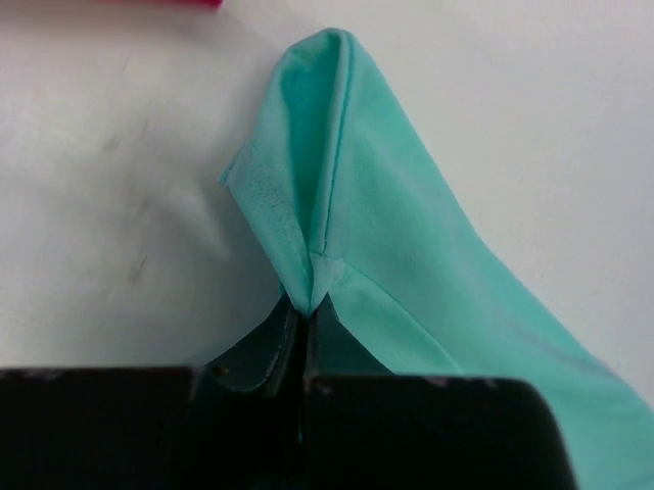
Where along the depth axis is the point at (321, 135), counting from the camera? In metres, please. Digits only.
0.165
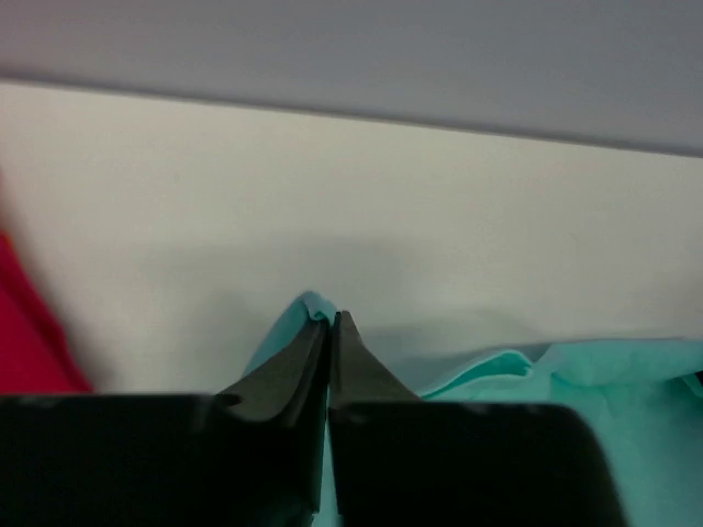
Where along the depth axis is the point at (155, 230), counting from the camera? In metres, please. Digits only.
0.281
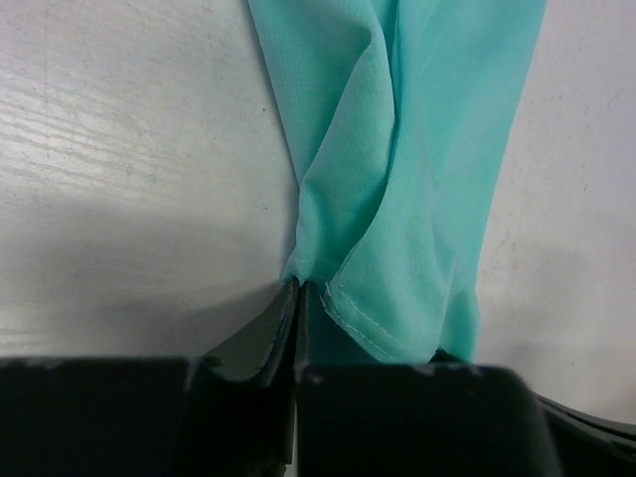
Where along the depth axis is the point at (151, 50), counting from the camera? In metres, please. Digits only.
0.120
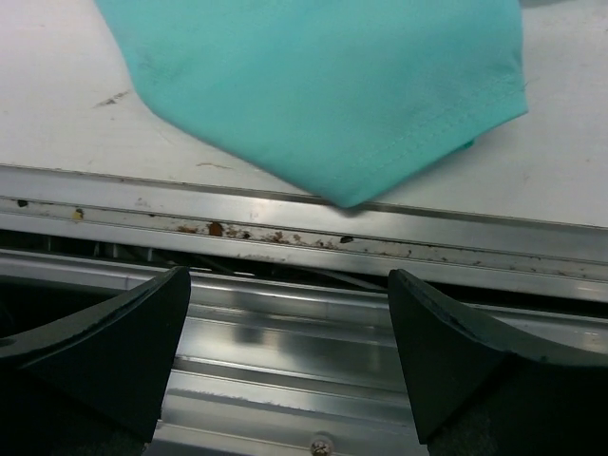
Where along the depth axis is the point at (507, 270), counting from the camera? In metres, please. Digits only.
0.170
